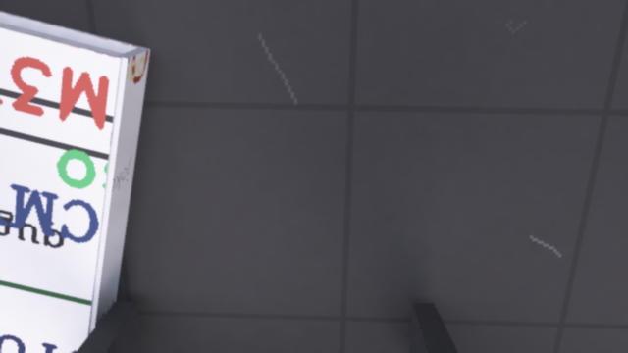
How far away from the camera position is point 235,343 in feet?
0.449

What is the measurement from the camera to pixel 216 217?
124mm

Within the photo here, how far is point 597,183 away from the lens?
0.118 metres

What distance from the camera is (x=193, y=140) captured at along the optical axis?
0.118 metres

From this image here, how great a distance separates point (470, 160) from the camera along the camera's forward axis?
11.7 cm

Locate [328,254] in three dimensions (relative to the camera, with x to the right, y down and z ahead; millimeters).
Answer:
(3, 18, 127)

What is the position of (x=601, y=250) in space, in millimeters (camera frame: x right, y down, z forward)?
(66, 17, 124)

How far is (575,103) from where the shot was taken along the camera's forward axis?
112mm

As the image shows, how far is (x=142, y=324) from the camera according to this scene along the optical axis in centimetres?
13.6

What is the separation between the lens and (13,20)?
109mm

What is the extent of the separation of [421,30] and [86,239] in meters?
0.081

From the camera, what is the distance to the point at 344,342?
0.445 feet

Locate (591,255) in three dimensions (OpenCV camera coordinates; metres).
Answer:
(0.064, 0.018, 0.125)
